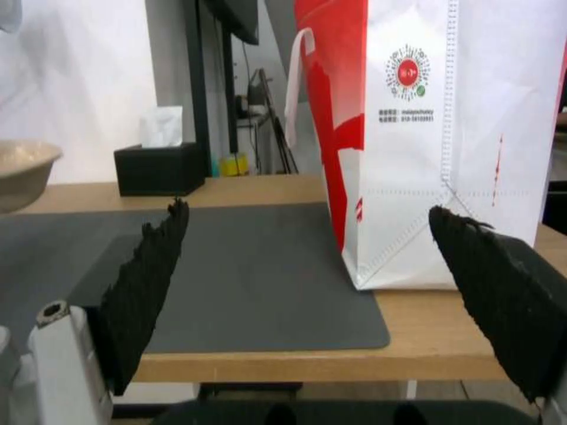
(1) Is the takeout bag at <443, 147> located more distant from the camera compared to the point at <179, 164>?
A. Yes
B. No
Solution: B
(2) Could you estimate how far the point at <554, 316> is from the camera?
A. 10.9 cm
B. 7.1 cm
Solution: B
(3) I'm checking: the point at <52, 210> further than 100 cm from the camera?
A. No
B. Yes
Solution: A
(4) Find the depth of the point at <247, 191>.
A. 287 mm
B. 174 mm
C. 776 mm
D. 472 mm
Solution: C
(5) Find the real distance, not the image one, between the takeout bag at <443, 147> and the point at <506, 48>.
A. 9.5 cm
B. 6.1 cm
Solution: A
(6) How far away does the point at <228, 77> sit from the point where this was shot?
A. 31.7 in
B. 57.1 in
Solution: B
